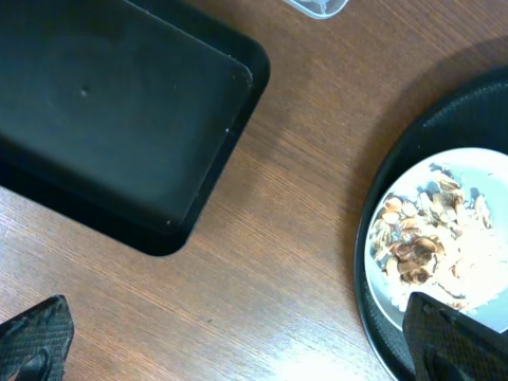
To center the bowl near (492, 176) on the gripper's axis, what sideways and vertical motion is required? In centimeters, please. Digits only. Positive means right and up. 23.4, -5.4
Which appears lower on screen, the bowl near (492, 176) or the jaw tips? the jaw tips
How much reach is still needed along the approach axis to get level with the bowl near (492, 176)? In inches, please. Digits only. 8.7
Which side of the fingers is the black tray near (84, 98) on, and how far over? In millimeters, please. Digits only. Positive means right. -134
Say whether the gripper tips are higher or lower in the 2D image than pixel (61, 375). higher
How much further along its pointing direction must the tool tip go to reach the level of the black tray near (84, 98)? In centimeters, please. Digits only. 22.6
